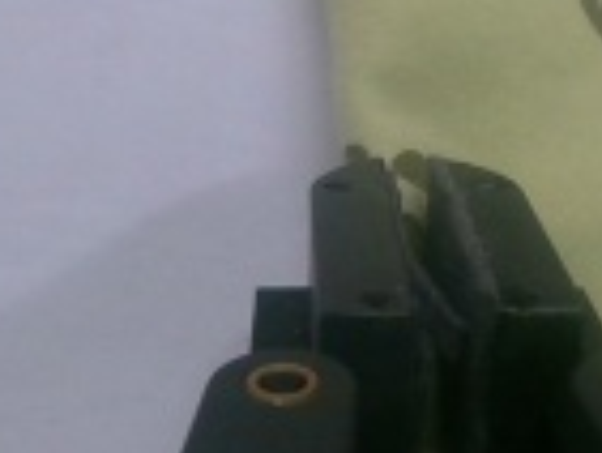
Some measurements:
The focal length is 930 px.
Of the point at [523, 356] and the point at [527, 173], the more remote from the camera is the point at [527, 173].
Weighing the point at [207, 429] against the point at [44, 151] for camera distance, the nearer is the point at [207, 429].
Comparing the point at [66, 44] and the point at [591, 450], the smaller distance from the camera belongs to the point at [591, 450].
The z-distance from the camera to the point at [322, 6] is 135 mm.
